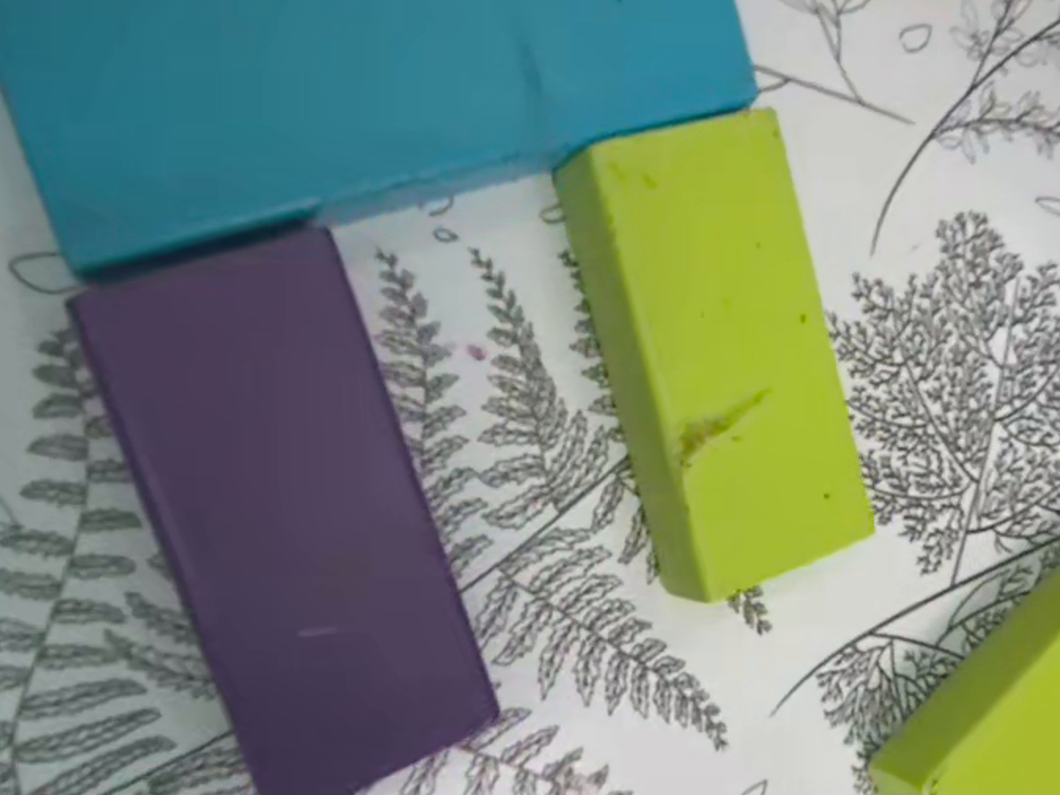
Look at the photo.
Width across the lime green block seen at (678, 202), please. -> 3.1 cm or so.
